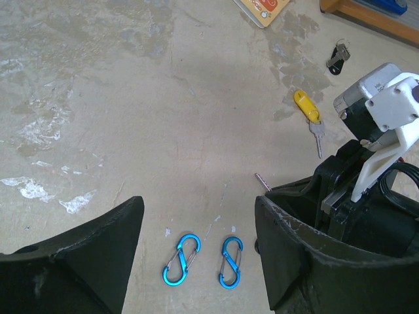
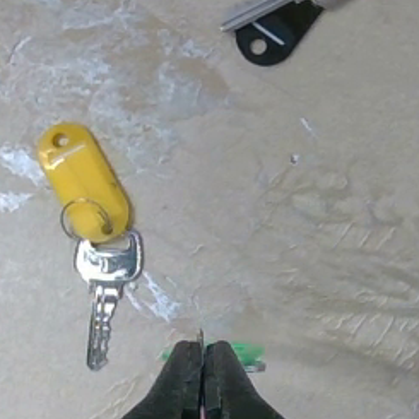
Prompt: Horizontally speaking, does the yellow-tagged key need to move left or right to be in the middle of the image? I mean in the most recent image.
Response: Right.

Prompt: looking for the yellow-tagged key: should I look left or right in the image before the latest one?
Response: Right.

